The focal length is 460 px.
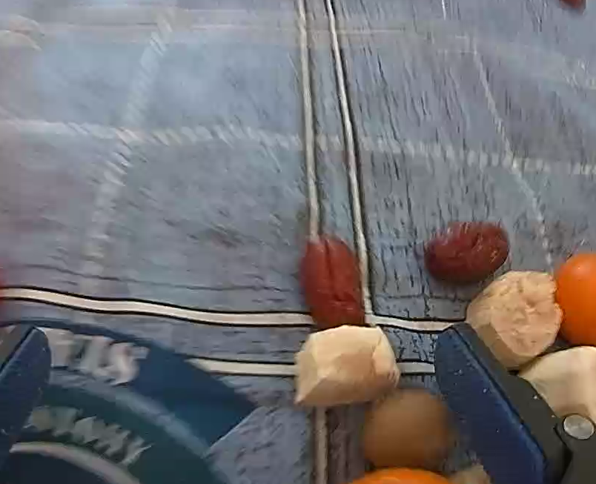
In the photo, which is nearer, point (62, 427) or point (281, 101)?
point (62, 427)

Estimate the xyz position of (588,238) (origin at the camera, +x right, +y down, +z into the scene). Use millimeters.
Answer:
(116, 1, 155)

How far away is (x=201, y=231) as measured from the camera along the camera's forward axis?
0.462 feet

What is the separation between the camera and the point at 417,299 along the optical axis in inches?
5.35

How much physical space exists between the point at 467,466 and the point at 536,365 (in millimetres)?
33

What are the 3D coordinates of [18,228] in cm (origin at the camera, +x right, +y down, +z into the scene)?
(-9.4, -0.3, 13.4)

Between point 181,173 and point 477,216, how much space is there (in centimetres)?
10.6

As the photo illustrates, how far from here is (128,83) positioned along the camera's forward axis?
17.6 centimetres

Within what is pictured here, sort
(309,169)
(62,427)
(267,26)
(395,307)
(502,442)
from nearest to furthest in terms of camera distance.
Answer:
(502,442) < (62,427) < (395,307) < (309,169) < (267,26)

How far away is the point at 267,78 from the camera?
0.184m

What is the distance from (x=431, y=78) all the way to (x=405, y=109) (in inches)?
1.13

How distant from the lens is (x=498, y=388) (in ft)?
0.277

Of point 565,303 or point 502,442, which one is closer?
point 502,442

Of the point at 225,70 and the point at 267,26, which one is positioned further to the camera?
the point at 267,26

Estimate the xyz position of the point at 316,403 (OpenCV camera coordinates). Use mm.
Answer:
(5, 41, 111)

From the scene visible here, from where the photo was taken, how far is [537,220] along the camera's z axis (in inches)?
6.14

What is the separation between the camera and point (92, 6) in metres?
0.208

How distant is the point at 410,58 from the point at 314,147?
80mm

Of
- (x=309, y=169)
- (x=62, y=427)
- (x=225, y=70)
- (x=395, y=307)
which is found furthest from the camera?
(x=225, y=70)

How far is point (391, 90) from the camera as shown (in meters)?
0.187

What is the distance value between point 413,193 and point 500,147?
2.03 inches

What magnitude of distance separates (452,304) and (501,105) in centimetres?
10.7

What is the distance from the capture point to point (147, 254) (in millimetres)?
135
